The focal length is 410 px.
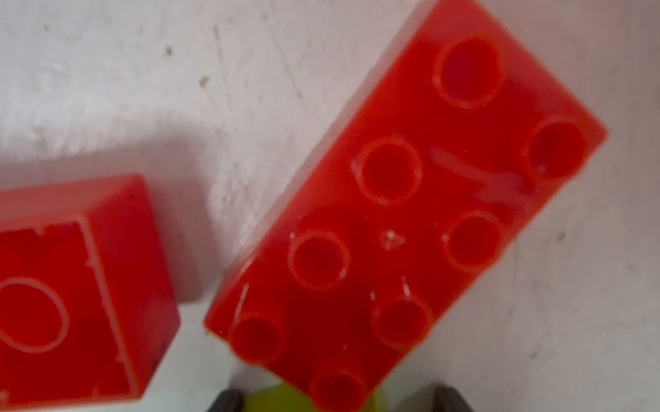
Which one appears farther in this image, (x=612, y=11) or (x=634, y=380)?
(x=634, y=380)

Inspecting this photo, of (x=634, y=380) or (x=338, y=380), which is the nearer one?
(x=338, y=380)

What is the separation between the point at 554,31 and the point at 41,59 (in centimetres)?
9.3

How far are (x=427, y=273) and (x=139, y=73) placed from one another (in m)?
0.061

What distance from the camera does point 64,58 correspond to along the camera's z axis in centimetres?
7.3

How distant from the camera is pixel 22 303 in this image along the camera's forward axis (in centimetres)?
6.8

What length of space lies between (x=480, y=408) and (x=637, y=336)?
0.126 ft

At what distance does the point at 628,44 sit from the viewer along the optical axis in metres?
0.072

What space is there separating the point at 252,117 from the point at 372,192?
0.031 m

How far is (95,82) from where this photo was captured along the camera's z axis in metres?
0.075

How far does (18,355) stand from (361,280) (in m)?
0.059

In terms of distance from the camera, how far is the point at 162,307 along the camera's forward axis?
78 millimetres

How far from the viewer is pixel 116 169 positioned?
80mm

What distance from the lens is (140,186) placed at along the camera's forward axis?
74mm

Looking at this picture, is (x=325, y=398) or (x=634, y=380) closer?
(x=325, y=398)

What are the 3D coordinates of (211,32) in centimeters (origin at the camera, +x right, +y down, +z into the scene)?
(-2.1, -2.9, 7.1)

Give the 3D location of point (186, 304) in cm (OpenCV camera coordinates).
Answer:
(-3.1, 2.0, 9.0)

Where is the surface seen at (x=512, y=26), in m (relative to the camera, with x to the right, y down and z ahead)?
(0.033, -0.030, 0.071)

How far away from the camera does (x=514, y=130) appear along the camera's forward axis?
0.057m

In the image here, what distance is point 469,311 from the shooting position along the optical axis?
9.1 centimetres
